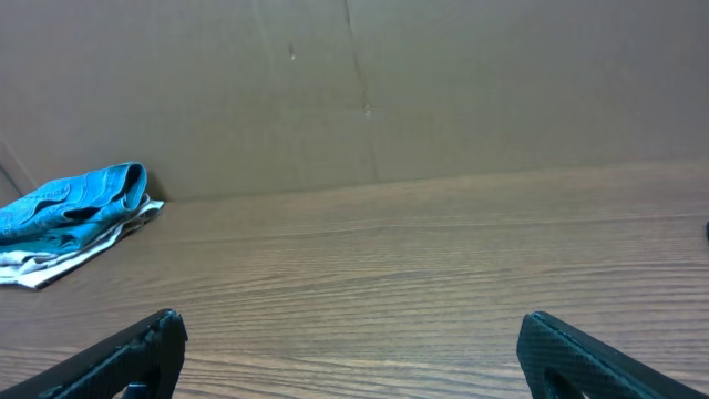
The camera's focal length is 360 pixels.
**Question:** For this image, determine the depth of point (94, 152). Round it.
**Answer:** I'd say 0.75 m.

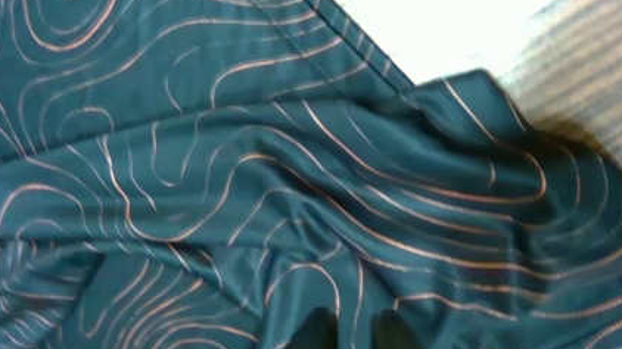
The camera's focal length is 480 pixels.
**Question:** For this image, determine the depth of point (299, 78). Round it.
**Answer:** I'd say 0.22 m.

